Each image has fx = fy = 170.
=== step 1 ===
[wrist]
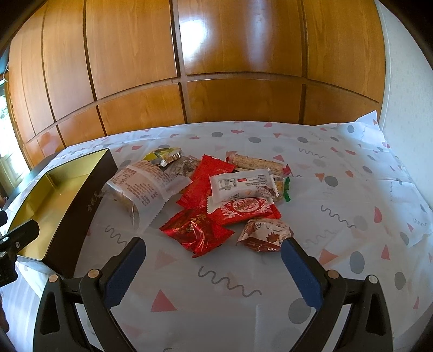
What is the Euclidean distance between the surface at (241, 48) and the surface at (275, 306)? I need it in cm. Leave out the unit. 56.4
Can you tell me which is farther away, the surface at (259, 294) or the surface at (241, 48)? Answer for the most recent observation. surface at (241, 48)
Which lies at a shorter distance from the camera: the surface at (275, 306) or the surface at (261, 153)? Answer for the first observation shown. surface at (275, 306)
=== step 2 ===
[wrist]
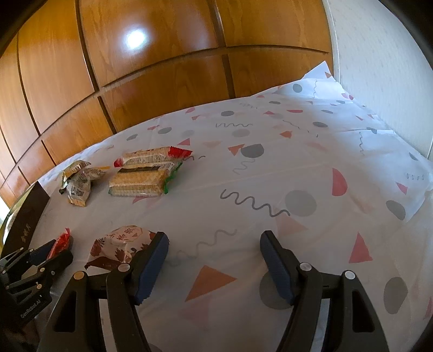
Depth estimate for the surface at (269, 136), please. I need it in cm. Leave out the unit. 23.3
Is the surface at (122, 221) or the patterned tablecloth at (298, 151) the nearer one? surface at (122, 221)
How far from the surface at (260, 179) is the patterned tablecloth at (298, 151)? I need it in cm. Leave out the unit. 7.7
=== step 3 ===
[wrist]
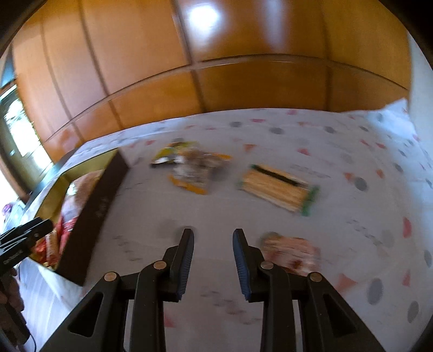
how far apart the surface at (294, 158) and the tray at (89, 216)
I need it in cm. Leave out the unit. 34.4
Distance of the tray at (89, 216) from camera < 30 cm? Yes
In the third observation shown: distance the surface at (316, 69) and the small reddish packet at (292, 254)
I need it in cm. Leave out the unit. 46.6
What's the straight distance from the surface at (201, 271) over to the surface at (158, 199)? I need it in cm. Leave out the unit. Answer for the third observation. 13.5
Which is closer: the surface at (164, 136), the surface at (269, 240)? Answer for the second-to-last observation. surface at (269, 240)
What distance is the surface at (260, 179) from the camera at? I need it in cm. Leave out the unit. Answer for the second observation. 16.9
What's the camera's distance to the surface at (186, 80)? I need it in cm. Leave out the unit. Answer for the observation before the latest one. 38.5
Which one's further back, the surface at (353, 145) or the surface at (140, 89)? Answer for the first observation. surface at (140, 89)
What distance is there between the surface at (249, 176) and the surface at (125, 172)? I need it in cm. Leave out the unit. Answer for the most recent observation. 25.1
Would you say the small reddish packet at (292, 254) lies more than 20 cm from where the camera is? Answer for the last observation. No
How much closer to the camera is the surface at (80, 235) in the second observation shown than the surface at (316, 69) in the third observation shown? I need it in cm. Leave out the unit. 14.3
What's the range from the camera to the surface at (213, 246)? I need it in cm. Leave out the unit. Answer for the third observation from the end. 16.1
